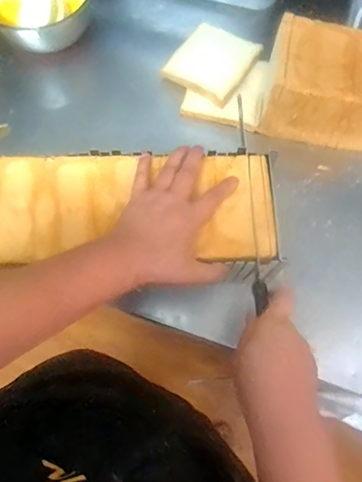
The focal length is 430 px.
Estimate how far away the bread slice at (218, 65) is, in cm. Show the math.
Endpoints: (180, 46), (244, 80)
True span ≈ 10.6 cm
Span in the image = sqrt((244 - 180)^2 + (80 - 46)^2) = 72 px
Distance = focal length * true span / span in the image = 430 * 10.6 / 72 = 63.3 cm
